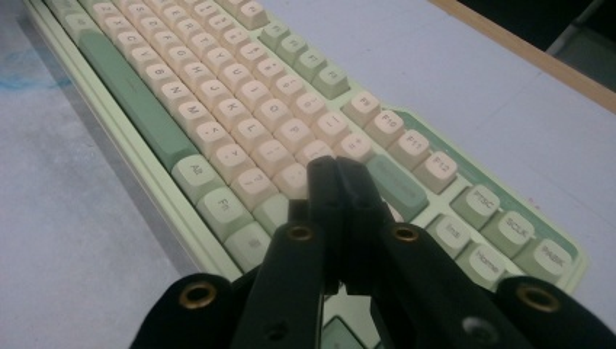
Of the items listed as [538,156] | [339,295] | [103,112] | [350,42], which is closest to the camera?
[339,295]

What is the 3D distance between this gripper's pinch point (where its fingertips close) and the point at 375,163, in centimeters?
6.0

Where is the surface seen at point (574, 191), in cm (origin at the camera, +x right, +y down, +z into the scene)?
(19.8, 1.2, 23.2)

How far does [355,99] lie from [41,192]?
0.577 feet

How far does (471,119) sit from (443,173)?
0.402ft

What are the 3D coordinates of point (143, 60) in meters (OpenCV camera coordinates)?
(-0.098, -0.068, 0.187)

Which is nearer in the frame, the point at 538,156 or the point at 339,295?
the point at 339,295

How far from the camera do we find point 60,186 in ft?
0.539

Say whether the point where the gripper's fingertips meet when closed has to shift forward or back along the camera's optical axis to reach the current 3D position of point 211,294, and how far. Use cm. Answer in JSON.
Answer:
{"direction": "back", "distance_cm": 5.4}

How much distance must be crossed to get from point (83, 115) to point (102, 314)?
124 mm

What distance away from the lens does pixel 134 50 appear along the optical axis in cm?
19.2

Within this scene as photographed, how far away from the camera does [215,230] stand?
141 millimetres

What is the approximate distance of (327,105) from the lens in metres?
0.193

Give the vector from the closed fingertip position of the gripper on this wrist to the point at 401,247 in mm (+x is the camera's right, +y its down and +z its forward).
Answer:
(11, 9, -44)

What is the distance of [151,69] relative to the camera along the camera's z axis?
0.606ft

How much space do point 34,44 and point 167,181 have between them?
17.2 cm

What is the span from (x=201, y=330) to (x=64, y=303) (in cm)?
12.5

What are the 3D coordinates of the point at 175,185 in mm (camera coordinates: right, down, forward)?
(-64, 5, 153)

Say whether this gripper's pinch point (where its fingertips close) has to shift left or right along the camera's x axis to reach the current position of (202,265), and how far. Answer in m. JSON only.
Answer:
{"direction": "left", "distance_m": 0.054}

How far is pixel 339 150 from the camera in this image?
0.562ft

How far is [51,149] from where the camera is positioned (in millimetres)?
177

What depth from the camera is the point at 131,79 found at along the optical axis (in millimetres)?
179

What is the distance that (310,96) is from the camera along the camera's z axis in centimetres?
18.6

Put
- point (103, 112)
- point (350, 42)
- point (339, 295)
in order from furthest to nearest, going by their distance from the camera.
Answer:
point (350, 42)
point (103, 112)
point (339, 295)

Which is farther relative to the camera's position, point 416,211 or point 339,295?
point 416,211

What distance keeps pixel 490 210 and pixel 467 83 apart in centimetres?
17.8

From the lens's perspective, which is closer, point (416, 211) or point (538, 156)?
point (416, 211)
